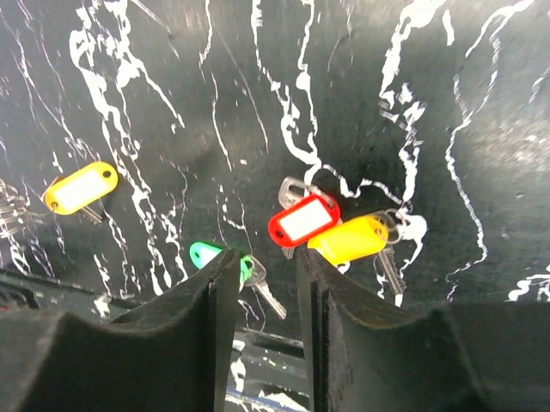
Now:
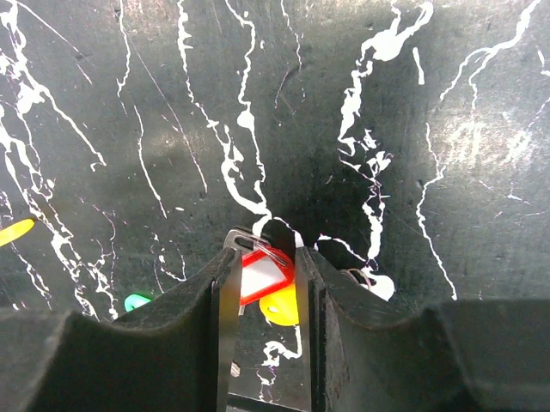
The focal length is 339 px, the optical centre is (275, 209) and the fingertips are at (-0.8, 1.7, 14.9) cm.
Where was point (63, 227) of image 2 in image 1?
[143, 183]
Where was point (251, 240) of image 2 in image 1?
[302, 187]
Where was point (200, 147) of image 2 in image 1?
[264, 106]
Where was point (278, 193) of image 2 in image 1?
[327, 144]
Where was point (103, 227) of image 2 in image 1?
[177, 182]
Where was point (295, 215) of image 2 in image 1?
[341, 162]
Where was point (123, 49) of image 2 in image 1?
[206, 28]
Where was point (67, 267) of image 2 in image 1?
[143, 220]
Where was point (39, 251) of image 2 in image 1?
[121, 206]
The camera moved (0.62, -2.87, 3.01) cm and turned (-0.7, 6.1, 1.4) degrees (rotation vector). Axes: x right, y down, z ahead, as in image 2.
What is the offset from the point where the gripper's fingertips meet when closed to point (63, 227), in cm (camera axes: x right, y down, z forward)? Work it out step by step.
Match in image 1: (143, 183)
Lens distortion: small
Corrected for the turn = (143, 183) rotated by (0.7, -6.1, -1.4) degrees = (99, 181)
Parallax in y = 181 - 227 = -46 px
Pixels from centre = 181 - 209 = -28 px
Depth = (focal length * move down - pixels from centre * move ahead) / parallax = (339 * (-2.87) - (-28) * 3.01) / (-46) = (-972.93 - (-84.28)) / (-46) = -888.65 / (-46) = 19.3 cm
Right of the camera ~ -12.2 cm
Down from the camera ~ 1.1 cm
From the fingertips = (right, down, depth) - fingertips = (-12.2, 1.1, 19.3) - (-0.8, 1.7, 14.9) = (-11.4, -0.6, 4.4) cm
Between the fingers? no
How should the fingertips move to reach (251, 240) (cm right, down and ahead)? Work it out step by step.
Match in image 1: (302, 187)
Lens distortion: small
Corrected for the turn = (302, 187) rotated by (0.7, -6.1, -1.4) degrees = (265, 183)
Parallax in y = 183 - 240 = -57 px
Pixels from centre = 183 - 209 = -26 px
Depth = (focal length * move down - pixels from centre * move ahead) / parallax = (339 * (-2.87) - (-26) * 3.01) / (-57) = (-972.93 - (-78.26)) / (-57) = -894.67 / (-57) = 15.7 cm
Right of the camera = (x - centre x) * depth / focal length = (251 - 275) * 15.7 / 339 = -1.1 cm
Down from the camera = (y - centre y) * depth / focal length = (240 - 209) * 15.7 / 339 = 1.4 cm
From the fingertips = (right, down, depth) - fingertips = (-1.1, 1.4, 15.7) - (-0.8, 1.7, 14.9) = (-0.3, -0.3, 0.8) cm
Between the fingers? maybe
